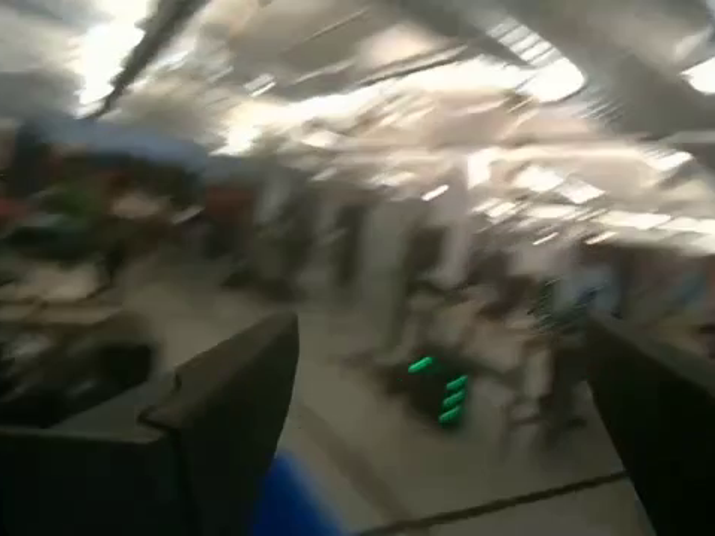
Q: Please determine how far apart the point at column 478, row 237 and the point at column 481, row 411 are. Report lengths in feet. A rough figure will do. Digits only.
A: 5
Q: The point at column 478, row 237 is further than the point at column 596, row 508 by how much, in feet? A rough figure will do. Digits only.
A: 6
Q: Can you tell how far the point at column 539, row 195 is from the camera, in feet? A rough figure will do. Digits only.
A: 14
Q: Report the depth value at the point at column 531, row 201. Report lengths in feet. A rough figure will do. Digits only.
A: 14
Q: Let me know the depth of the point at column 481, row 411. Report lengths in feet. A rough figure will do. Digits only.
A: 12
